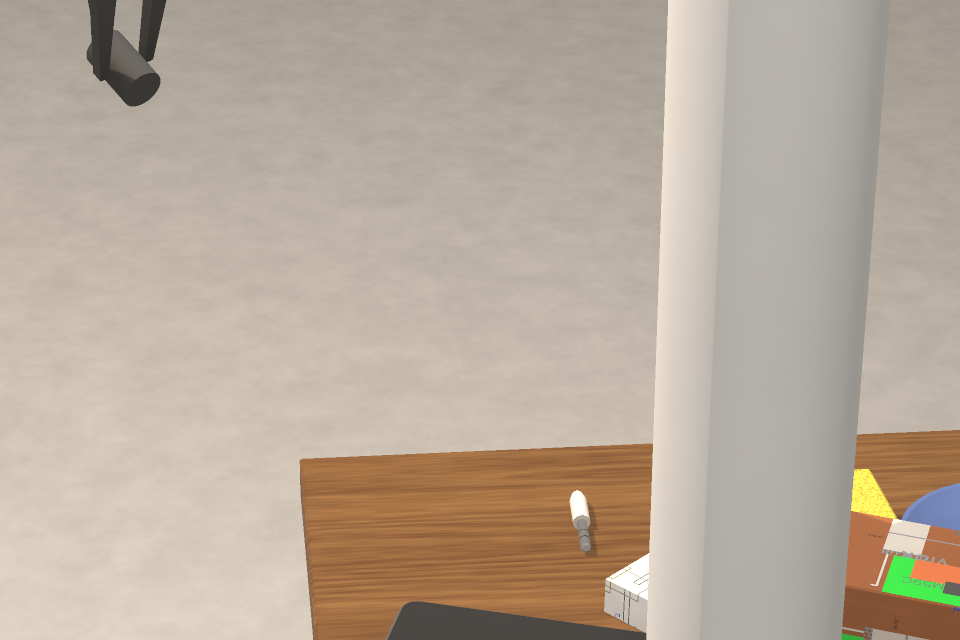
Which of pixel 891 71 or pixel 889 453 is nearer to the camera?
pixel 889 453

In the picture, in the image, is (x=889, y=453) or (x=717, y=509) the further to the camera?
(x=889, y=453)

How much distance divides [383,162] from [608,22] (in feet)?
2.612

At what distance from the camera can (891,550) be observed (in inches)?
38.99

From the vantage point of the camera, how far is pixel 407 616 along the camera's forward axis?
1.314 meters

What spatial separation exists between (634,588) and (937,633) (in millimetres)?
371

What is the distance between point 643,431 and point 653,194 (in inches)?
29.60

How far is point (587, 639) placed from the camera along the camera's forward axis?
1296mm

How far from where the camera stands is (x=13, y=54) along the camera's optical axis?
4033 mm

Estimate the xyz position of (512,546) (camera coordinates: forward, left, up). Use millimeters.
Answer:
(1399, -20, -139)

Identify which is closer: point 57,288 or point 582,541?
point 582,541

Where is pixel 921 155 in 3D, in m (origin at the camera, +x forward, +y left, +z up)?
(3.673, -0.709, 0.264)

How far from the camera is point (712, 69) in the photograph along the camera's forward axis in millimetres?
618

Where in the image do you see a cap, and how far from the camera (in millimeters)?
(129, 72), 1054 millimeters

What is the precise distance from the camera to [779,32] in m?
0.606

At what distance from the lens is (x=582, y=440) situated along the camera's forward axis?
2819mm

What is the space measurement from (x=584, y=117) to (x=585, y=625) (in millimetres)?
2546

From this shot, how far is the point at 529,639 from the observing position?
1.295 m
